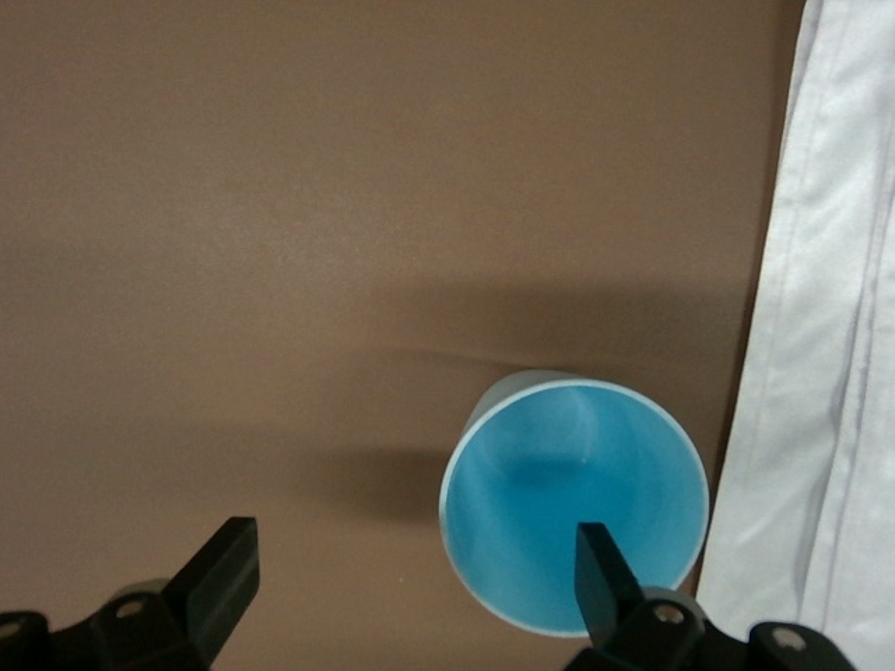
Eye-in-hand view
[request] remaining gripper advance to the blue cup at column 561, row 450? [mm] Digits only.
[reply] 71
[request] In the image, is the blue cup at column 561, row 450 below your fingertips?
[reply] no
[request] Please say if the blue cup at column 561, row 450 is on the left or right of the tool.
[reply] right
